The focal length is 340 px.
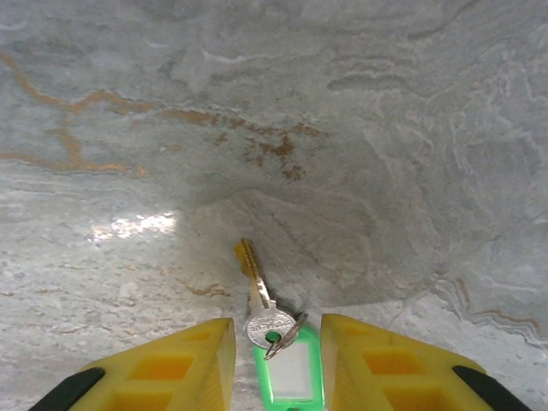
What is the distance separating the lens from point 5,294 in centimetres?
9.9

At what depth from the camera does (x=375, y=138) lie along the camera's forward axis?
0.263ft

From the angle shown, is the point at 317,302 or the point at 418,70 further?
the point at 317,302

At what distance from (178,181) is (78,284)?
0.154ft

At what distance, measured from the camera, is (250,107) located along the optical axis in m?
0.077

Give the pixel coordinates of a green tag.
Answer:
(291, 377)

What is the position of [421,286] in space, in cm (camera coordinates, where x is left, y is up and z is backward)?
(-4.4, -2.4, -10.0)

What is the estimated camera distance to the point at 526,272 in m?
0.098

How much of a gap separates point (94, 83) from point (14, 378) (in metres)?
0.109

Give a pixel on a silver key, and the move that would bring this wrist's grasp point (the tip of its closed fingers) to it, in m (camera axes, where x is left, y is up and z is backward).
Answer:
[259, 295], offset (0.006, 0.009, -0.006)

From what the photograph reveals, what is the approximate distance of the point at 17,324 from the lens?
10.5 centimetres

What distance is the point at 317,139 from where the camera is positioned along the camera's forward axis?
0.262 ft

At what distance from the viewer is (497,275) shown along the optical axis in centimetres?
9.8

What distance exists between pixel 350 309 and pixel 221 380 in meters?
0.046

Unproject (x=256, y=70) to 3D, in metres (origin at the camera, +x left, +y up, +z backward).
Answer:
(0.004, 0.030, -0.073)

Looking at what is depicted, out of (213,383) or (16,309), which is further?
(16,309)

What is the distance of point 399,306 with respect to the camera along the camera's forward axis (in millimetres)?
103

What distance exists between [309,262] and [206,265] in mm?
29
